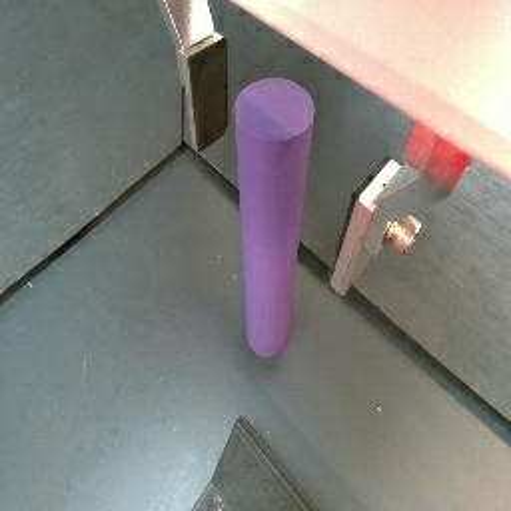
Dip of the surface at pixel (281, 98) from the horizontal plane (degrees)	1
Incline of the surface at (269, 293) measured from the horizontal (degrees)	90
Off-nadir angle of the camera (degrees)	37
